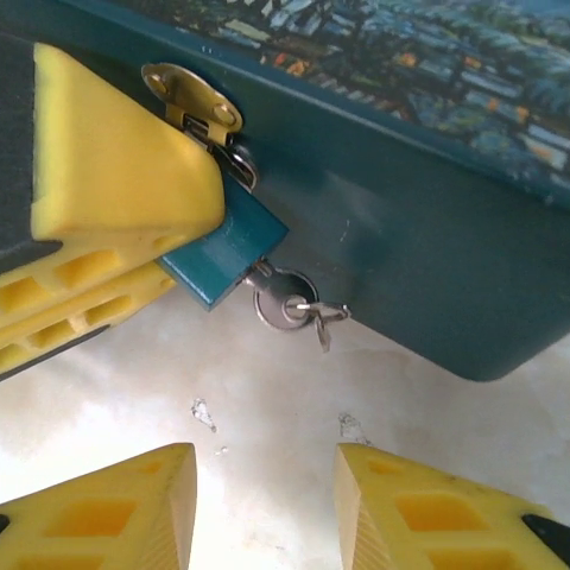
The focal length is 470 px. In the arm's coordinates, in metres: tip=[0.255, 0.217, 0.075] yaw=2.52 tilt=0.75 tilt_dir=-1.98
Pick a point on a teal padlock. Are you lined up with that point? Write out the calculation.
Teal padlock: at (230, 252)
Going straight down, the gripper lands at: (301, 449)
Offset right in the image ≈ -0.003 m
Offset up in the image ≈ 0.041 m
Image right, in the arm's axes = (cos(yaw), sin(yaw)) = (cos(2.52), sin(2.52)) = (-0.813, 0.582)
Image up, in the arm's axes = (-sin(yaw), cos(yaw)) = (-0.582, -0.813)
Move = offset right · image right + offset up · image up = -0.003 · (-0.813, 0.582) + 0.041 · (-0.582, -0.813) = (-0.021, -0.035) m
New position = tip + move = (0.255, 0.217) + (-0.021, -0.035) = (0.234, 0.182) m
Length of the move = √((-0.021)² + (-0.035)²) = 0.041 m
Lined up (within 0.02 m)? 0.041 ≥ 0.02, so no
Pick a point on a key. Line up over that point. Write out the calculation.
Key: at (284, 299)
Going straight down, the gripper lands at: (301, 449)
Offset right in the image ≈ 0.006 m (as if seen from straight overhead; perspective puts the point's pixel left of the landing spot)
Offset up in the image ≈ 0.033 m
Image right, in the arm's axes = (cos(yaw), sin(yaw)) = (cos(2.52), sin(2.52)) = (-0.813, 0.582)
Image up, in the arm's axes = (-sin(yaw), cos(yaw)) = (-0.582, -0.813)
Move = offset right · image right + offset up · image up = 0.006 · (-0.813, 0.582) + 0.033 · (-0.582, -0.813) = (-0.024, -0.023) m
New position = tip + move = (0.255, 0.217) + (-0.024, -0.023) = (0.231, 0.194) m
Length of the move = √((-0.024)² + (-0.023)²) = 0.033 m
Lined up already (within 0.02 m)? 0.033 ≥ 0.02, so no
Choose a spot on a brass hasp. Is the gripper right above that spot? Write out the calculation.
Brass hasp: at (192, 102)
Going straight down, the gripper lands at: (301, 449)
Offset right in the image ≈ -0.008 m
Offset up in the image ≈ 0.067 m
Image right, in the arm's axes = (cos(yaw), sin(yaw)) = (cos(2.52), sin(2.52)) = (-0.813, 0.582)
Image up, in the arm's axes = (-sin(yaw), cos(yaw)) = (-0.582, -0.813)
Move = offset right · image right + offset up · image up = -0.008 · (-0.813, 0.582) + 0.067 · (-0.582, -0.813) = (-0.032, -0.059) m
New position = tip + move = (0.255, 0.217) + (-0.032, -0.059) = (0.223, 0.158) m
Length of the move = √((-0.032)² + (-0.059)²) = 0.067 m
Lined up (within 0.02 m)? 0.067 ≥ 0.02, so no
